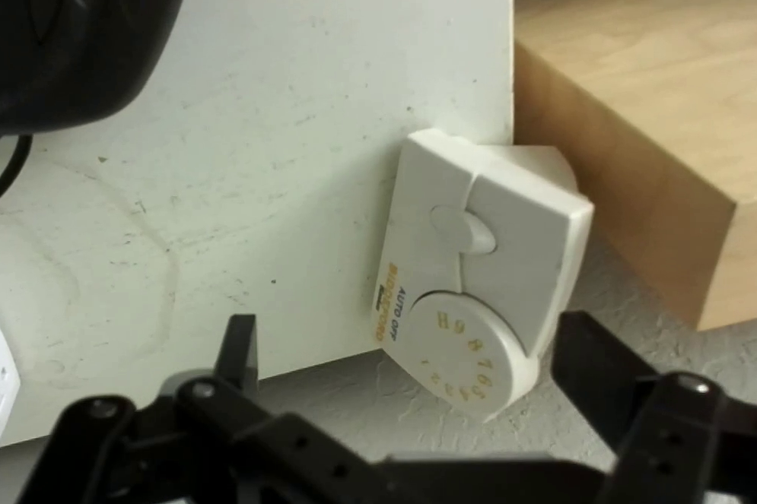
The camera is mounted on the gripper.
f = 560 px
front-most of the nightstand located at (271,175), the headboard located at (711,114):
the headboard
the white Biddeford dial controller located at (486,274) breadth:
3.0 inches
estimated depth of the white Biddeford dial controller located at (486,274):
8.0 inches
